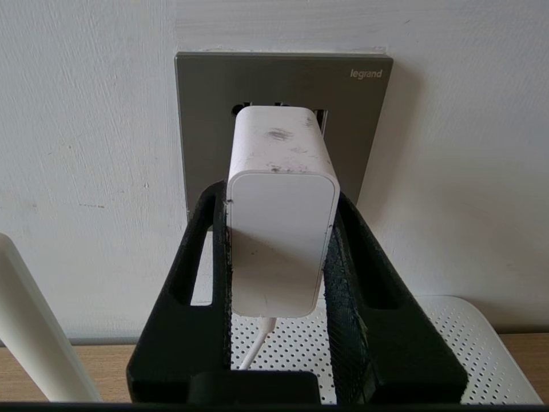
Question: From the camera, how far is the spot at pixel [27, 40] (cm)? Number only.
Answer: 13.7

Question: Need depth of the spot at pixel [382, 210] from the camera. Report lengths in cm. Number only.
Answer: 20.7

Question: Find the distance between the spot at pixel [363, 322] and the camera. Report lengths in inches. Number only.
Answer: 3.0

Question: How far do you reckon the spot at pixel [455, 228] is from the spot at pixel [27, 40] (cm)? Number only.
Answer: 22.8

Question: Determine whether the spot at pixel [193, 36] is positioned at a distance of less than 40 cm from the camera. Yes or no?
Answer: Yes.

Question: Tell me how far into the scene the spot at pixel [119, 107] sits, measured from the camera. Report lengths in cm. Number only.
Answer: 15.8

